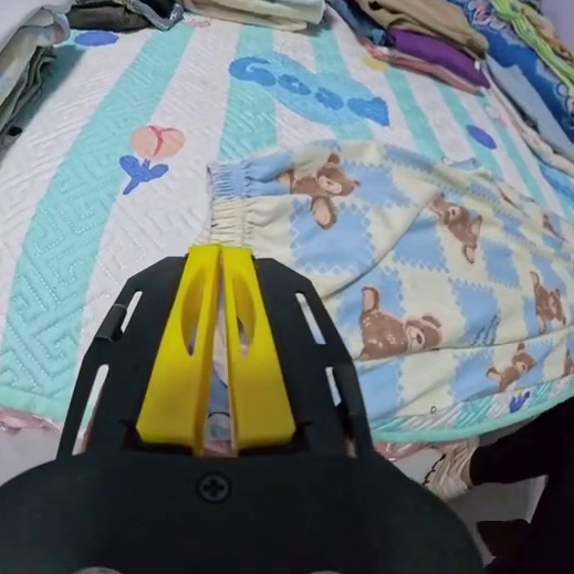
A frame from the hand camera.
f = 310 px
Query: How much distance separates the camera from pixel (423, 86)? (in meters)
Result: 0.740 m.
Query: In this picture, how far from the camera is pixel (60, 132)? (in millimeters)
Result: 318 mm.
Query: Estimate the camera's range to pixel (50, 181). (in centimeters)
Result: 28.6 cm.
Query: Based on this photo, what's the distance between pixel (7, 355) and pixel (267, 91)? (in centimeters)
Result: 58.5 cm.
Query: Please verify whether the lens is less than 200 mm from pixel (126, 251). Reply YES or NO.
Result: NO.
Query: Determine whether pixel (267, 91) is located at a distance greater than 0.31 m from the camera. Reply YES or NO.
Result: YES.
